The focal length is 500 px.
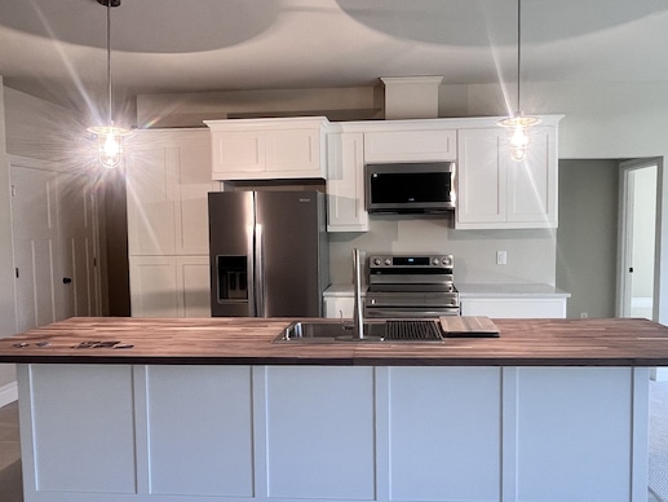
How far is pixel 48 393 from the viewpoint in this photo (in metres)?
2.29

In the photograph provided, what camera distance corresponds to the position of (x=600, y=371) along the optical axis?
199 centimetres

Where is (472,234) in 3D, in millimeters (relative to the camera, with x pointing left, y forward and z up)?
(-1179, 4172, 138)

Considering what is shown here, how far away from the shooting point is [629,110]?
13.1ft

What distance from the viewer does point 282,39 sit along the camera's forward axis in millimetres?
3111

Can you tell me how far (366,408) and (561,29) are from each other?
7.94 feet

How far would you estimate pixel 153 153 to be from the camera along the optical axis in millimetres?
4107

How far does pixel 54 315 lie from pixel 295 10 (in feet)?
11.8

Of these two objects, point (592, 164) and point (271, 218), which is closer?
point (271, 218)

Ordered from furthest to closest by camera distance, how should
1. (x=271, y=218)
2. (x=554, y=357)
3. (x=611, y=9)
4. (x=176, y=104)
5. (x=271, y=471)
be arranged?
(x=176, y=104) > (x=271, y=218) > (x=611, y=9) > (x=271, y=471) > (x=554, y=357)

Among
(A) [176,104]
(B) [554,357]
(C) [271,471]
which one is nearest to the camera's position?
(B) [554,357]

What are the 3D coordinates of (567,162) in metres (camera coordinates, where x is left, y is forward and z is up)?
(-2.45, 5.07, 0.93)

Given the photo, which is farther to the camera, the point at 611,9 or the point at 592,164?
the point at 592,164

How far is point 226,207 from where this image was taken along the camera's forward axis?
3711 millimetres

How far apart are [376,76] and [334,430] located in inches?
110

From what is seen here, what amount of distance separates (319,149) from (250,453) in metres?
2.34

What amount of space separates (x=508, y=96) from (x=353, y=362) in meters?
3.12

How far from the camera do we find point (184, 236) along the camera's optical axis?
411cm

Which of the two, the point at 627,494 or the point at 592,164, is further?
the point at 592,164

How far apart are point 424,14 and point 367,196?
1.51 meters

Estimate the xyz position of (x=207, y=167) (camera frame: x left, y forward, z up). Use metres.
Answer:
(1.01, 4.06, 0.67)

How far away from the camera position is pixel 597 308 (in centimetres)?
508

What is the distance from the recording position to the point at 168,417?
2.22 m
